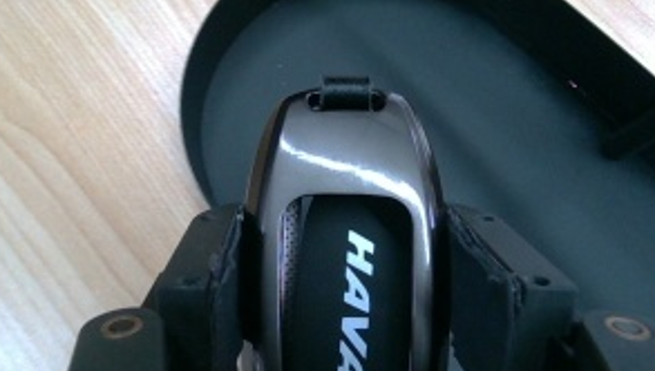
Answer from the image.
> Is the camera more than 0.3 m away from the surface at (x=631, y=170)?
No.
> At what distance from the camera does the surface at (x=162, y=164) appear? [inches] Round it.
About 8 in.
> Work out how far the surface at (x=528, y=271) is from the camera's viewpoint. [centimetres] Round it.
About 7 cm.
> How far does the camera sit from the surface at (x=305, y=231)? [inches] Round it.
About 3 in.
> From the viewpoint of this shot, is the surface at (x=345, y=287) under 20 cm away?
Yes.
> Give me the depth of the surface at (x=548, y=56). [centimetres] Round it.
About 22 cm.
